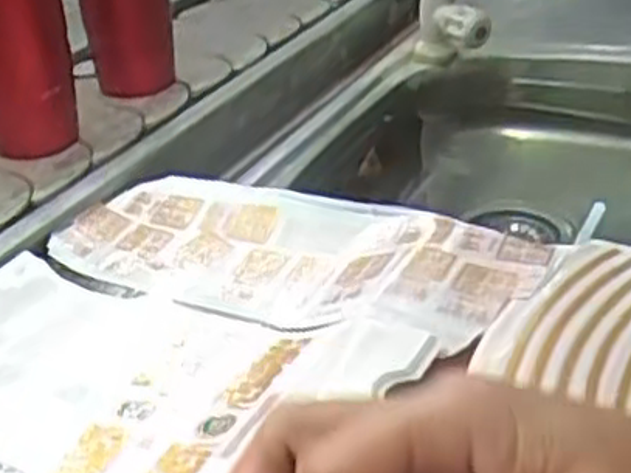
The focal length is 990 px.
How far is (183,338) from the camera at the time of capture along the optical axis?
23.81 inches

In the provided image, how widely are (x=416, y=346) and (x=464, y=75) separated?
54.0 centimetres

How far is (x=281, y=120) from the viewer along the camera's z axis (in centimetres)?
98.7

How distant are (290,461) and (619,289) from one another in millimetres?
366

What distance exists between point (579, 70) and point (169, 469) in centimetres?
69.1

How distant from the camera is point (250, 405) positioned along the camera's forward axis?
526 millimetres

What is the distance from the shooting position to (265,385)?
540mm

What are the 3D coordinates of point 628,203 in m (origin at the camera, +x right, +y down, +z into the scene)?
(0.254, -0.027, 0.832)

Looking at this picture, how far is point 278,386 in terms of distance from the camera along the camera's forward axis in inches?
20.75

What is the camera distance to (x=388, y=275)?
2.018 feet

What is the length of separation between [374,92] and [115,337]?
1.523 ft

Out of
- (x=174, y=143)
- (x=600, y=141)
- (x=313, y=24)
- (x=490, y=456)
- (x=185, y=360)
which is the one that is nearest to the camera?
(x=490, y=456)

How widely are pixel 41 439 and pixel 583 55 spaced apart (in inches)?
28.01

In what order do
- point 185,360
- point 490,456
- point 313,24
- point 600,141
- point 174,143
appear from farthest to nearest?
point 313,24 → point 600,141 → point 174,143 → point 185,360 → point 490,456

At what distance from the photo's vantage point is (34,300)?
65.1 centimetres

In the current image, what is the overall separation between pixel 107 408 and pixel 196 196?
231 mm

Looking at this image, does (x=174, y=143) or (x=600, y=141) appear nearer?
(x=174, y=143)

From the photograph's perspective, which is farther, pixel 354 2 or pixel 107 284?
pixel 354 2

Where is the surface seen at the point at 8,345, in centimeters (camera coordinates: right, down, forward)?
(-19.2, 6.8, 61.2)

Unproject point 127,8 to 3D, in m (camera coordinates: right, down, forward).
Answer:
(-0.179, -0.218, 0.936)

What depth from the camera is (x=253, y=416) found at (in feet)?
1.679

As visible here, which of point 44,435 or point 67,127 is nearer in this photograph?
point 44,435

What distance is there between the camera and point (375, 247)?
0.659 m
